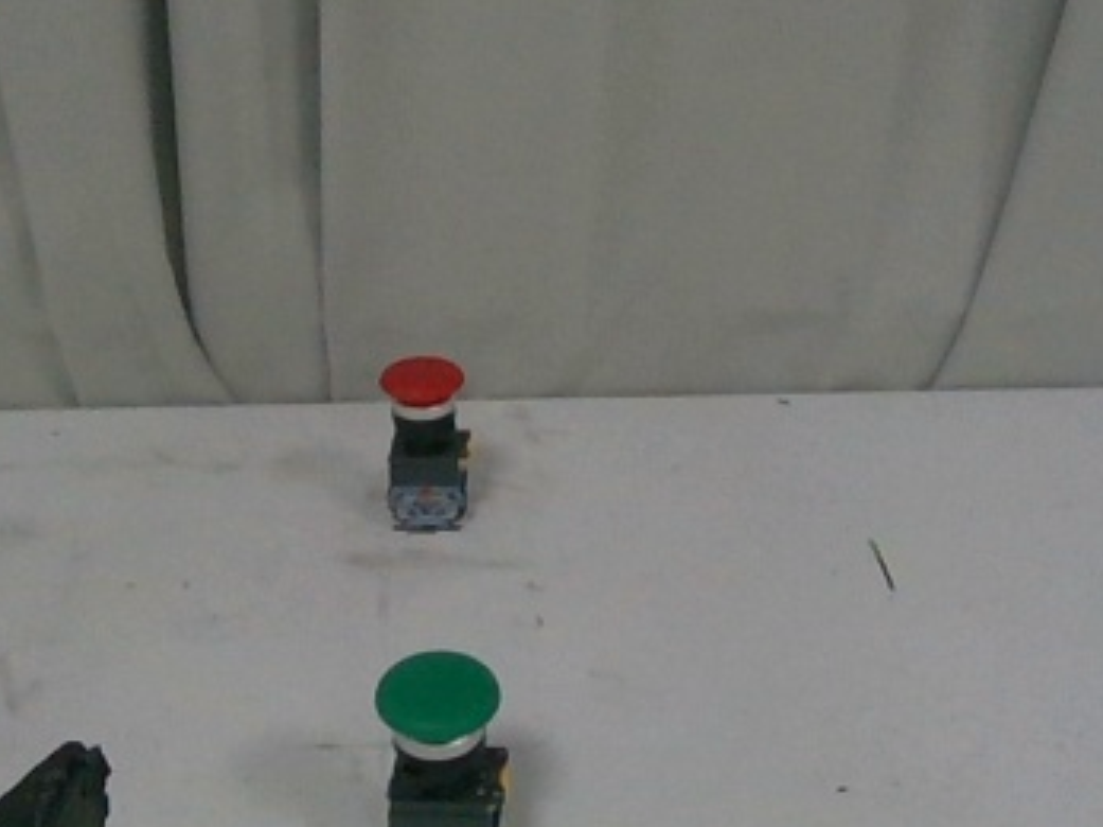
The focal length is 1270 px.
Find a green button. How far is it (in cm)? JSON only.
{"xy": [437, 694], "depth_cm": 38.5}
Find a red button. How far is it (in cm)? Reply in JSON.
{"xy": [414, 383], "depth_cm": 57.1}
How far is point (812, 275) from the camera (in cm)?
65.9
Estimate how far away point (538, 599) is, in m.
0.56
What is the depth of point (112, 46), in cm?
58.1
